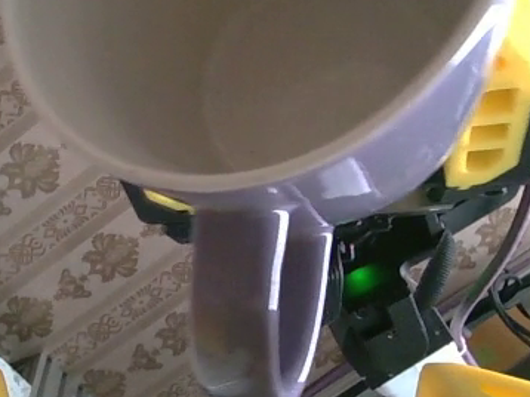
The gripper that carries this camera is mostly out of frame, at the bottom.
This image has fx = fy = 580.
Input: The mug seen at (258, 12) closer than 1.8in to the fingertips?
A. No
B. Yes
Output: A. No
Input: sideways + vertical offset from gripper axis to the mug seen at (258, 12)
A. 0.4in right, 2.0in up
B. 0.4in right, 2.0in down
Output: A. 0.4in right, 2.0in up
